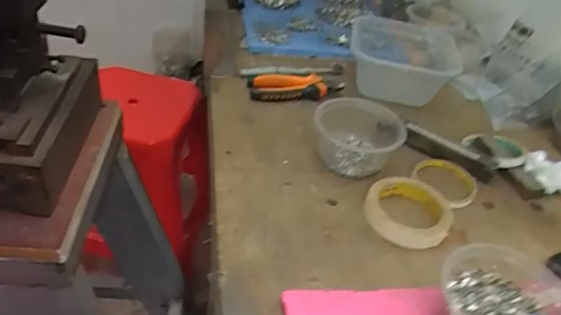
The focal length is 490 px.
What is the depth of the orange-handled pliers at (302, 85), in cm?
76.2
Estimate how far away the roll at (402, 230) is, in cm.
57.6
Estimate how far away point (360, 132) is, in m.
0.621
